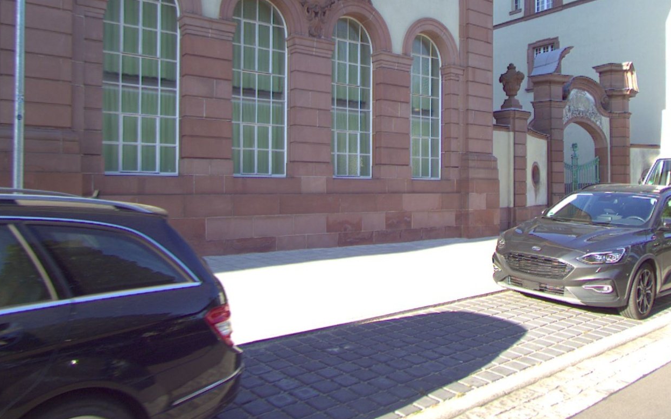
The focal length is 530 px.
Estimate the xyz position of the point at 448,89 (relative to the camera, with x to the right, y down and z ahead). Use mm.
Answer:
(2875, -2963, 13516)

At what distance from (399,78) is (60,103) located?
7267mm

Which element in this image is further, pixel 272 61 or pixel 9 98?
pixel 272 61

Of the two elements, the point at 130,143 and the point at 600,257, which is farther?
the point at 130,143

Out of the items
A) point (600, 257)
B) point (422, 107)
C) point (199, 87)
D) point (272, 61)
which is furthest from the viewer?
point (422, 107)

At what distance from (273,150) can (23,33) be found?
5111 millimetres

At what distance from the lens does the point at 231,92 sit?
32.7ft

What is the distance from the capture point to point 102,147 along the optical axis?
914 cm

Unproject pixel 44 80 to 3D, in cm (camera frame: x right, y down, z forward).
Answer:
(-443, -190, 802)

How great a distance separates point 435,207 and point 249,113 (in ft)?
16.7

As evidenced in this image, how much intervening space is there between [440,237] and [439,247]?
1890 millimetres

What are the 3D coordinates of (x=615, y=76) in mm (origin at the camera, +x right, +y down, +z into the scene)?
(10996, -5035, 20867)

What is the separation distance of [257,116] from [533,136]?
9.79 metres

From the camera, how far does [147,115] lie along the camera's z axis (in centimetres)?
980

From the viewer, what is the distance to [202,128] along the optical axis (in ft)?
31.7

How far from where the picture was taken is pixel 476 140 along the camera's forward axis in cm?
1380

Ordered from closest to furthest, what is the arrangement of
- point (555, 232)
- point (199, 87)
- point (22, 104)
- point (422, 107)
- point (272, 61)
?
point (555, 232) → point (22, 104) → point (199, 87) → point (272, 61) → point (422, 107)

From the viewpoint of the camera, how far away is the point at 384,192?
12.1 m

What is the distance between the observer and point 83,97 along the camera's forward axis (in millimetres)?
8469

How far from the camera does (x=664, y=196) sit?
22.8ft

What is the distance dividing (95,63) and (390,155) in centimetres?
648

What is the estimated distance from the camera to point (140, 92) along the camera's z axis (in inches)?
382

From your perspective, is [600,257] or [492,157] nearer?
[600,257]
